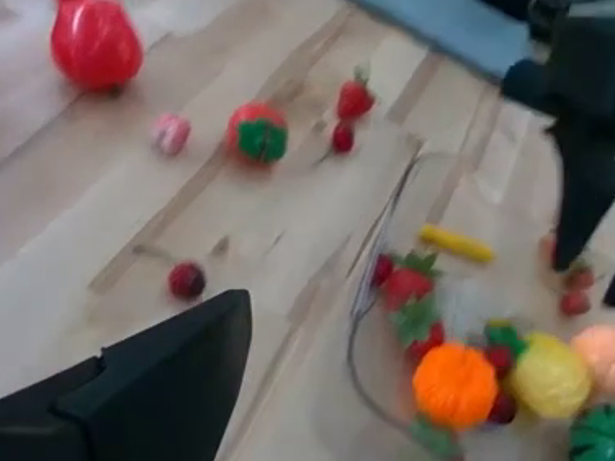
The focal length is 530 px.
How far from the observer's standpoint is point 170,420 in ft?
0.260

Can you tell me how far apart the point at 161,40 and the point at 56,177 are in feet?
0.520

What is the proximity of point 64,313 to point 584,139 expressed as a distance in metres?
0.300

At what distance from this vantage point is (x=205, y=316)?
0.095m

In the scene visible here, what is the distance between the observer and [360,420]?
0.328m

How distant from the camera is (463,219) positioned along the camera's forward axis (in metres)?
0.437

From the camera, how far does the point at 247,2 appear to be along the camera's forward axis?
0.516 meters

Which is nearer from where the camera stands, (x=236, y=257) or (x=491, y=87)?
(x=236, y=257)

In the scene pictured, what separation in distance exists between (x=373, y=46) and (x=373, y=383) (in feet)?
1.134

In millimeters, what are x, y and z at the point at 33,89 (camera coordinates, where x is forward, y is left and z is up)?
(402, 190, 100)

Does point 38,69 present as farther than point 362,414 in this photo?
Yes

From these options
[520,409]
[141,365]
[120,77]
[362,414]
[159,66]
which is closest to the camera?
[141,365]

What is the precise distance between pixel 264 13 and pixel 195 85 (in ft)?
0.410

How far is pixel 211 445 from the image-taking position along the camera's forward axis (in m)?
0.093

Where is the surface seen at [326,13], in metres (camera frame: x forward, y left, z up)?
(0.541, -0.020, 0.222)

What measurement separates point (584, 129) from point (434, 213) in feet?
0.631

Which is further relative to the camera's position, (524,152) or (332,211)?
(524,152)

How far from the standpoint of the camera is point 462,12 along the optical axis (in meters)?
0.596

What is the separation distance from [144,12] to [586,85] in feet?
1.286

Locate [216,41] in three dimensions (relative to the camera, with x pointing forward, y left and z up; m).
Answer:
(0.476, 0.077, 0.165)

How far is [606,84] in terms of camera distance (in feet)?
0.617

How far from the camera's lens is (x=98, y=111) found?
40.6cm

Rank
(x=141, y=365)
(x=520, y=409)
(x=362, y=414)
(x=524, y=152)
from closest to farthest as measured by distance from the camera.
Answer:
1. (x=141, y=365)
2. (x=362, y=414)
3. (x=520, y=409)
4. (x=524, y=152)
